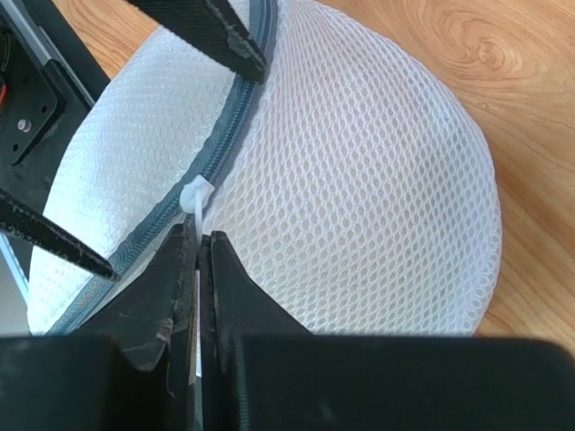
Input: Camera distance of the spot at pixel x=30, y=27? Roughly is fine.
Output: About 44 cm from the camera.
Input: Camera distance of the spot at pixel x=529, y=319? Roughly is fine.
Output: About 27 cm from the camera.
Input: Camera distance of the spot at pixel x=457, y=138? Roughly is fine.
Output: About 22 cm from the camera.
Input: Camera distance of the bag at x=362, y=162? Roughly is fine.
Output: About 19 cm from the camera.
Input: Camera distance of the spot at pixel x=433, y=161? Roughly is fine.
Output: About 21 cm from the camera.
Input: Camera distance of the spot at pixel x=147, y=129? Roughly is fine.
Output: About 19 cm from the camera.
